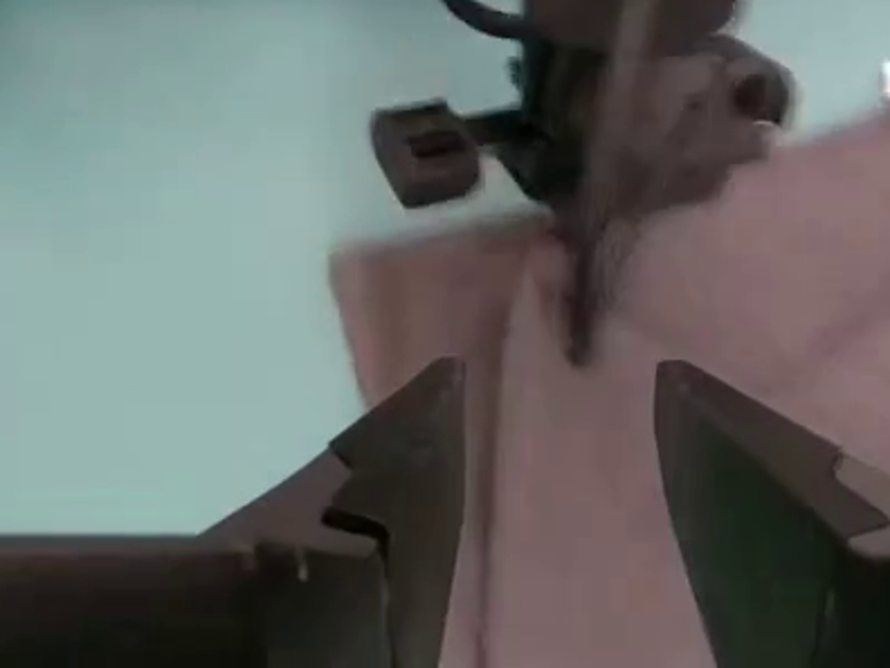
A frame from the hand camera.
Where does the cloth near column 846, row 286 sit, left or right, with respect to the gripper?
right
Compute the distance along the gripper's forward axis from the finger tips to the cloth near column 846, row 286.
266 millimeters
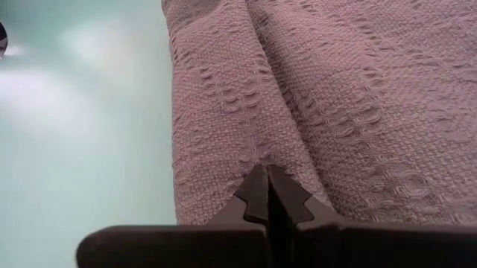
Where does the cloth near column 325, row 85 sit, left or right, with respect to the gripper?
right
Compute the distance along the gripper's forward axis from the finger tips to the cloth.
37 millimeters
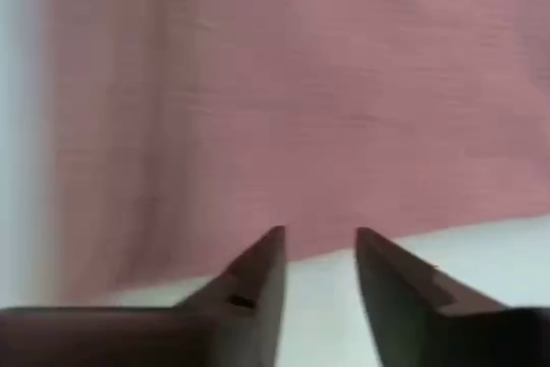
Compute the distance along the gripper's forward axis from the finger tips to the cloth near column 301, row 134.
92 millimeters
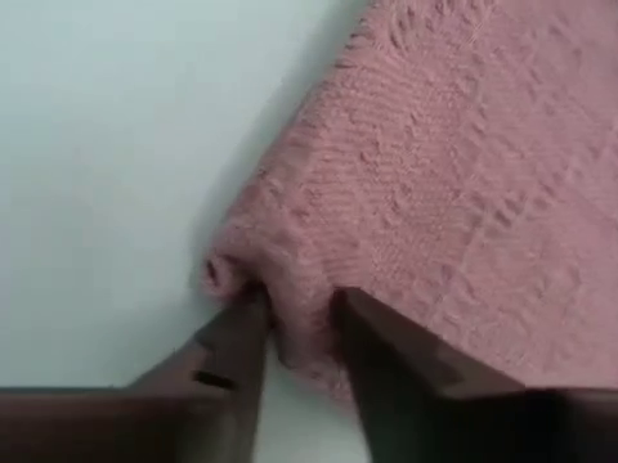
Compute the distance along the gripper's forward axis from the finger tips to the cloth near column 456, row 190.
24 millimeters
